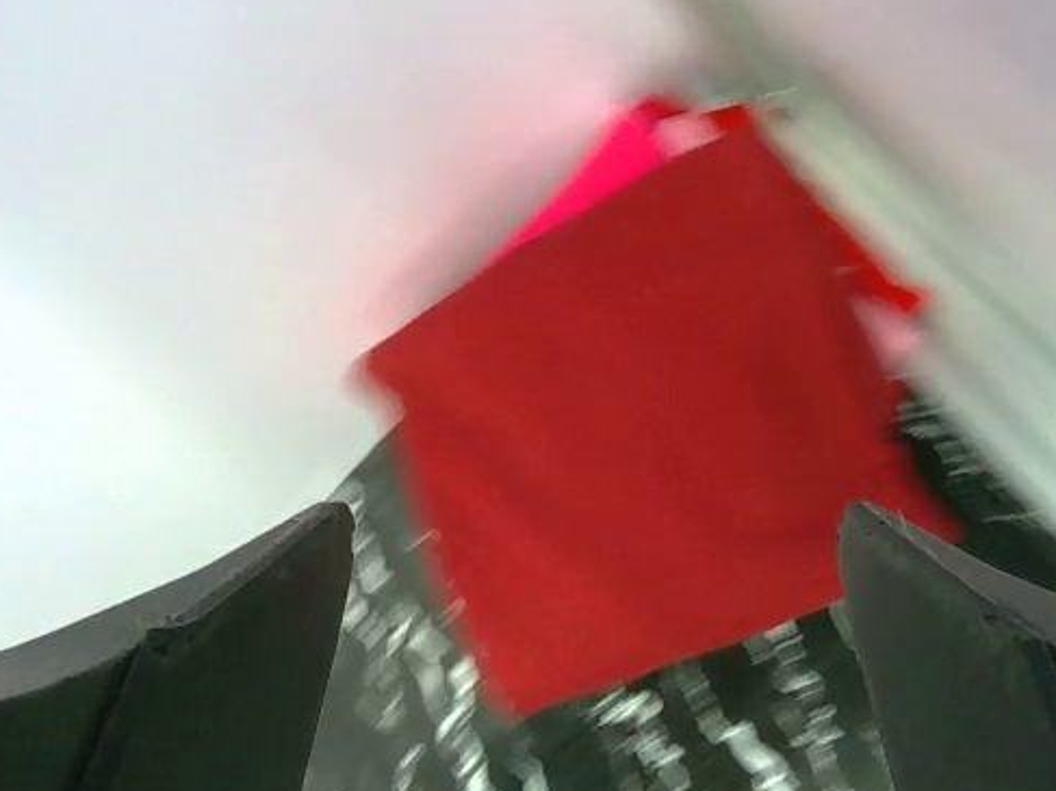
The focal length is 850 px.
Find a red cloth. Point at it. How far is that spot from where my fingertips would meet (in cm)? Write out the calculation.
Where the fingertips would meet: pixel (592, 525), depth ≈ 14.9 cm
Red cloth: pixel (645, 428), depth ≈ 42.7 cm
Forward = object depth - fingertip depth = 42.7 - 14.9 = 27.8 cm
Right of the fingertips ≈ 2.3 cm
Down from the fingertips ≈ -1.3 cm
Distance = √(forward² + right² + down²) = √(27.8² + 2.3² + (-1.3)²) = 27.9 cm
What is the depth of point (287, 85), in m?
0.374
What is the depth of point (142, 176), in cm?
36.7
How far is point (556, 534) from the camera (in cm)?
44.5
